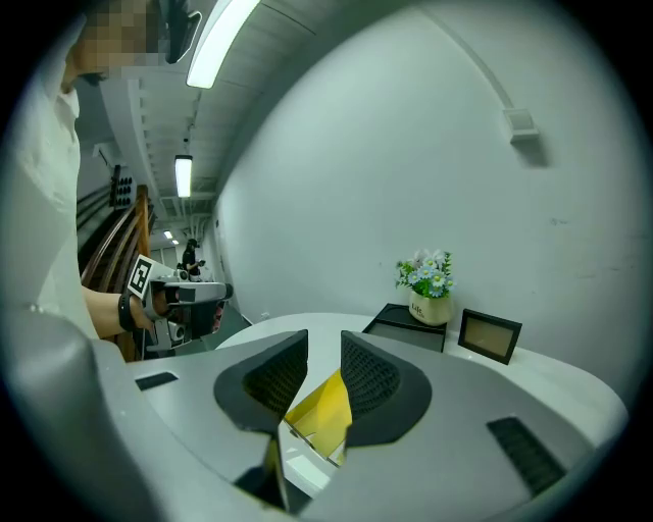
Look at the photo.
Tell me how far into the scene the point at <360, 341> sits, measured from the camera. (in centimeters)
9.1
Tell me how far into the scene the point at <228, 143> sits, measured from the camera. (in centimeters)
155.0
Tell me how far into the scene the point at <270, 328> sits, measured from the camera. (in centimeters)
59.0
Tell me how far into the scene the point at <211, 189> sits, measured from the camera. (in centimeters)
247.3
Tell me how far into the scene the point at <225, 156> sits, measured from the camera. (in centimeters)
180.8
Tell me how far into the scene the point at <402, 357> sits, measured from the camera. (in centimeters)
6.6
